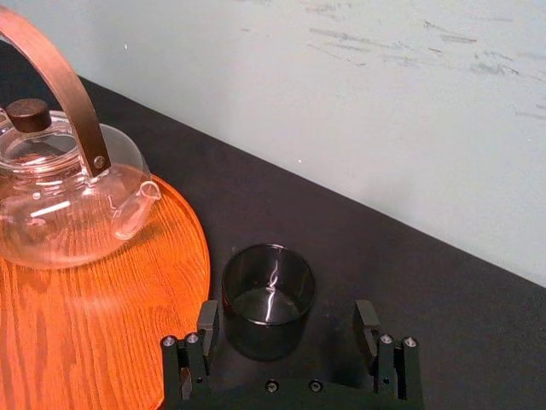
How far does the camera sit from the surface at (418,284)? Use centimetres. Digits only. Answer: 30.8
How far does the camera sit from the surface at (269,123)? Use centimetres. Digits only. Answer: 40.4
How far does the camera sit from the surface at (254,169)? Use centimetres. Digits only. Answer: 41.7
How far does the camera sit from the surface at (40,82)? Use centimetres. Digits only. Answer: 54.6
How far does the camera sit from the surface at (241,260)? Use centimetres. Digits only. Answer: 24.8
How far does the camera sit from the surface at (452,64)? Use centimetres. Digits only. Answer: 26.3
